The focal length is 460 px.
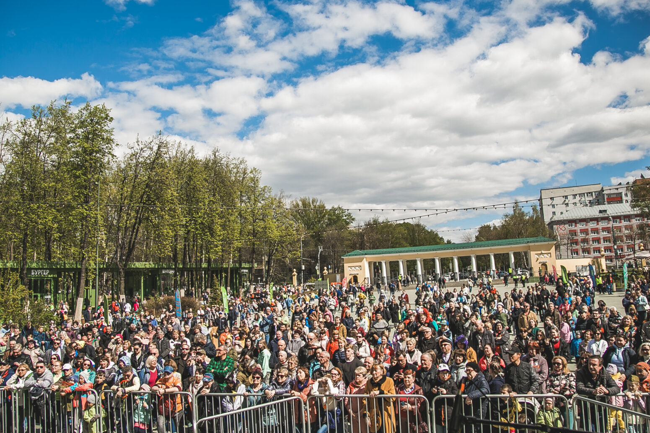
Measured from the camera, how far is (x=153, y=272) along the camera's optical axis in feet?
122

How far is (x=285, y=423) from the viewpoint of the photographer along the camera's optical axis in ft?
20.0

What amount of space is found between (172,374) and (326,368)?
2.40 m

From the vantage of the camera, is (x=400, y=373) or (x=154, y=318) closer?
(x=400, y=373)

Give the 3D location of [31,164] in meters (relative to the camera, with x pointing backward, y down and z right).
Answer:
(-29.26, -3.32, -18.87)

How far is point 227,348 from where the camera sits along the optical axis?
32.4ft

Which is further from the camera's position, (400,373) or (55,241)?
(55,241)

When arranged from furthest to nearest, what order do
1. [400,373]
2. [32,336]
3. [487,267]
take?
[487,267], [32,336], [400,373]

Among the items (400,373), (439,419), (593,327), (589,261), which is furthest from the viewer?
(589,261)

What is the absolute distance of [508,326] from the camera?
15.6 m

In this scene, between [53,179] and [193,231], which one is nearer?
[53,179]

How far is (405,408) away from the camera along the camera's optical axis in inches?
232

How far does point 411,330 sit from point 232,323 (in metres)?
9.52

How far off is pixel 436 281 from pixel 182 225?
2263cm

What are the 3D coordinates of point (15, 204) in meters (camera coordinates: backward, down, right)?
(-28.08, -0.75, -19.12)

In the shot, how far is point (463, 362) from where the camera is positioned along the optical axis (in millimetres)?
6809

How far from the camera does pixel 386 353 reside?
30.9 feet

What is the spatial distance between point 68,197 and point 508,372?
2881 cm

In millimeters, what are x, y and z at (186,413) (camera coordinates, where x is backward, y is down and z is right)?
(-6736, 2915, -2045)

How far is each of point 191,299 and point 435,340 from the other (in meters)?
20.7

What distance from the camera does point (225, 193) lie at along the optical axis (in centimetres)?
4305

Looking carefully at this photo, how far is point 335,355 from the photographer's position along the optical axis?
30.1 feet

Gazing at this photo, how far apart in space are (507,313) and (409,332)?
20.1ft
